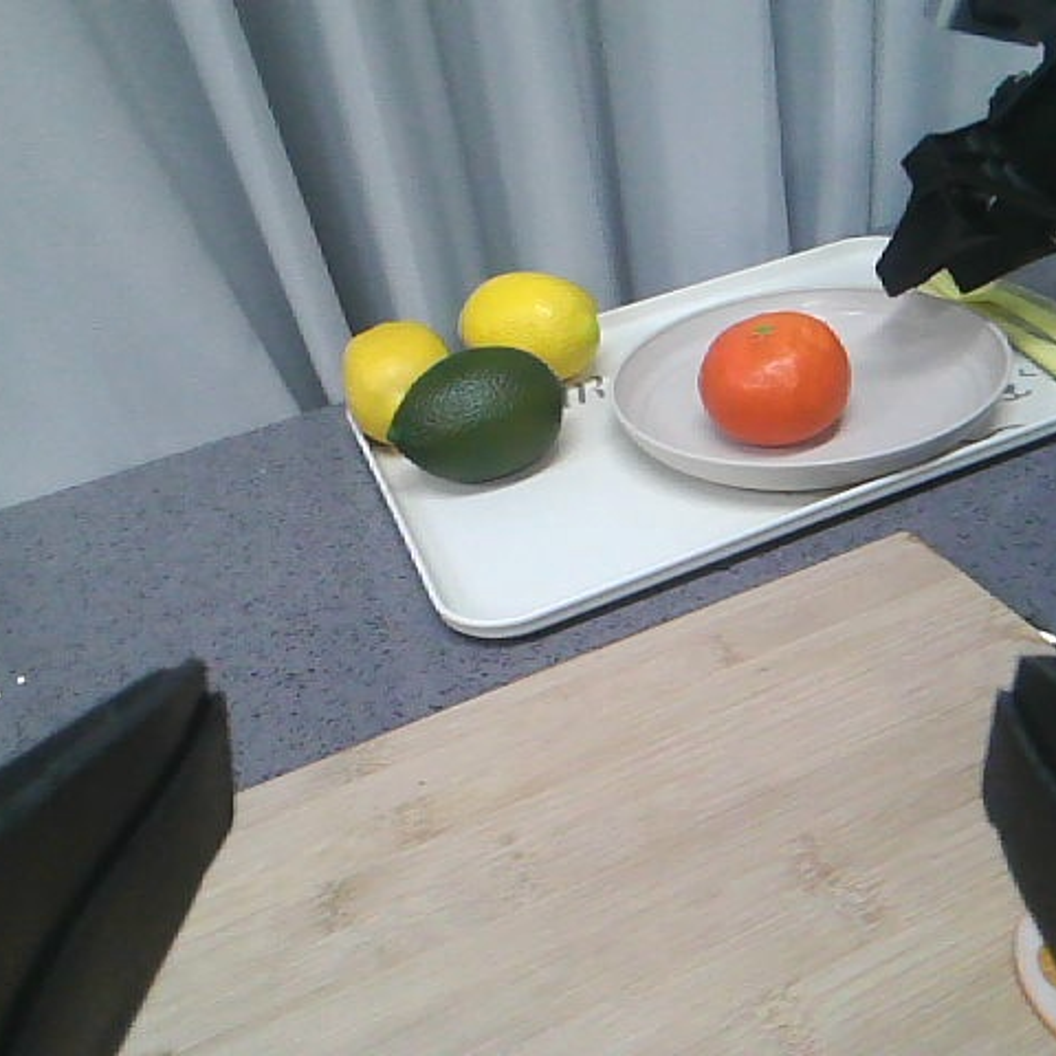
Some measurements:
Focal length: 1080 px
If you counted objects on each side of the photo's vertical midline, which side's count, right or left, would include the orange located at 775,372? Answer: Right.
Is the plate located at 933,364 neither right of the centre nor in the exact middle of the photo? Answer: No.
Sliding the camera sideways to get the orange located at 775,372 out of the shot quickest, which way should it move, left or right? Answer: Left.
A hand reaching in from which edge of the photo is less likely to knock the wooden cutting board located at 702,837, right or left? Answer: Left.
